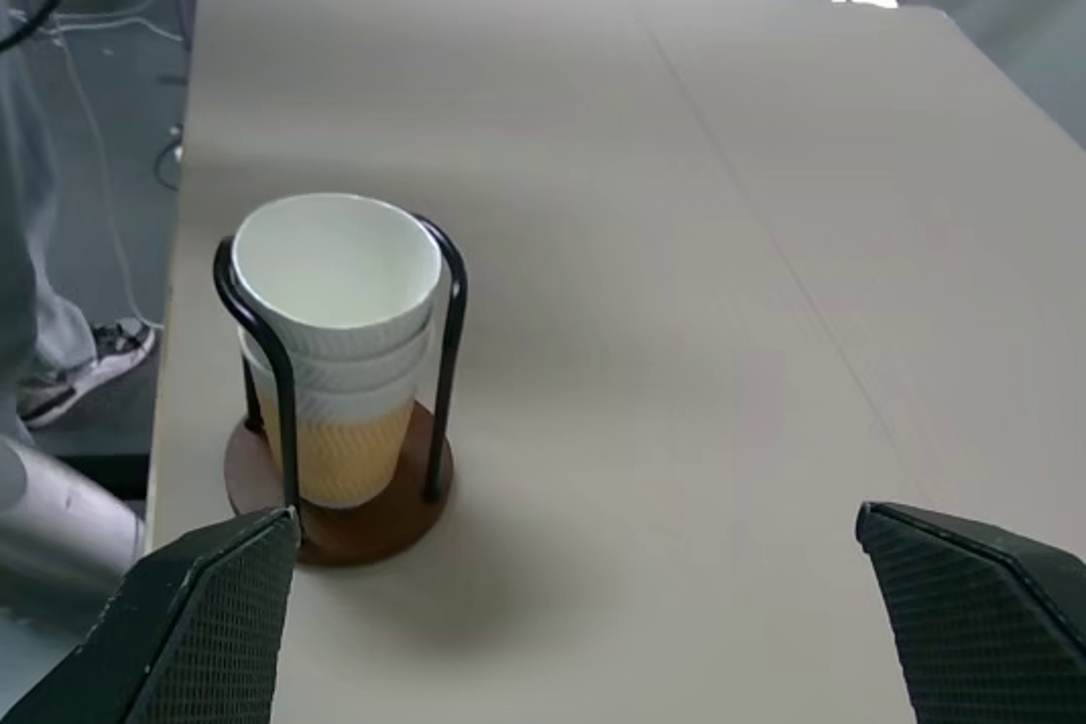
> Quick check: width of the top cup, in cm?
6.7 centimeters.
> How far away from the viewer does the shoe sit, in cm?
121.4 centimeters.
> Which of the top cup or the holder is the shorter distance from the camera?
The top cup.
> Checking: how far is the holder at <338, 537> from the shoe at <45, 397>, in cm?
107.1 centimeters.
